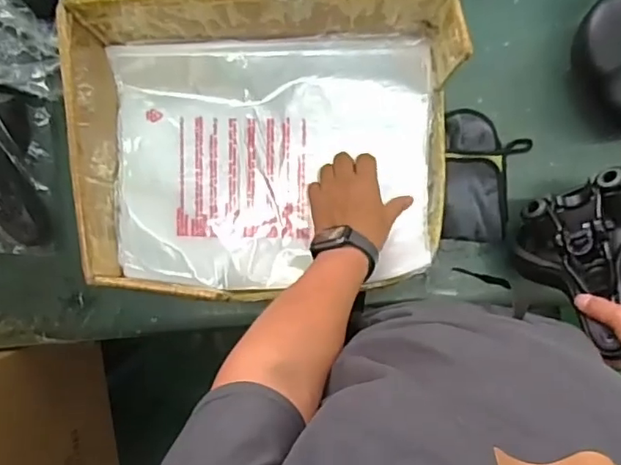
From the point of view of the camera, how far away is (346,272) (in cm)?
57.5

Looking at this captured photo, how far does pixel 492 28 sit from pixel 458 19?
24.2 centimetres

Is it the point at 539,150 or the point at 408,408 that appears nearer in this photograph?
the point at 408,408

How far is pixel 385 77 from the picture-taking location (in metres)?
0.72

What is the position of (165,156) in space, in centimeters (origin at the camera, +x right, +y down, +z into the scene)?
(-18.8, -9.4, 73.3)

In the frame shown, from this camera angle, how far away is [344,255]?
59.9 centimetres

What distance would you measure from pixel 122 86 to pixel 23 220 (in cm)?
22.7

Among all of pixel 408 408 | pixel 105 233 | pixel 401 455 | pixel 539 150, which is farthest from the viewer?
pixel 539 150

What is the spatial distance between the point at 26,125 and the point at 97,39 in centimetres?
19.5

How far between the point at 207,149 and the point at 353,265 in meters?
0.27

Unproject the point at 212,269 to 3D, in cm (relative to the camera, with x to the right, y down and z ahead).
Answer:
(-12.9, 5.2, 73.0)

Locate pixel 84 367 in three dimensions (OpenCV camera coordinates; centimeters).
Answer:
(-40.7, 24.5, 96.9)

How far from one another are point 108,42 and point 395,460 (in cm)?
60.4

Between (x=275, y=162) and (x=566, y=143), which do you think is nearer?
(x=275, y=162)

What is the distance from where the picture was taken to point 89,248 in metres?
0.59

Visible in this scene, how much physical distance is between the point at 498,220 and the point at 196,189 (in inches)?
16.16

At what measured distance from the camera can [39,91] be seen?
2.334ft

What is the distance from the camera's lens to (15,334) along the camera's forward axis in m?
0.79

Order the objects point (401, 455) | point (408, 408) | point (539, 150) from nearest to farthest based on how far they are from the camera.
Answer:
point (401, 455) < point (408, 408) < point (539, 150)

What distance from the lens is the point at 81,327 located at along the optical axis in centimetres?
79.6

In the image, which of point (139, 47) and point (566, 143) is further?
point (566, 143)

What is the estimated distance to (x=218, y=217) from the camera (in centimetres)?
74.1

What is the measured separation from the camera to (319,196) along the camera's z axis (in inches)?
27.85
